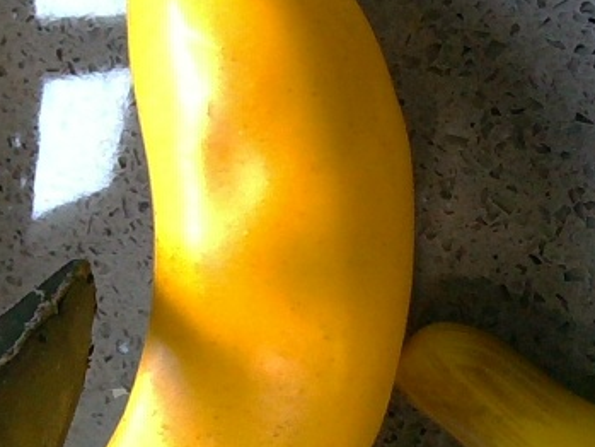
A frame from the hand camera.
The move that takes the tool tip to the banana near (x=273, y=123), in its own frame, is 1.4 cm left, 2.6 cm up and 0.1 cm forward.
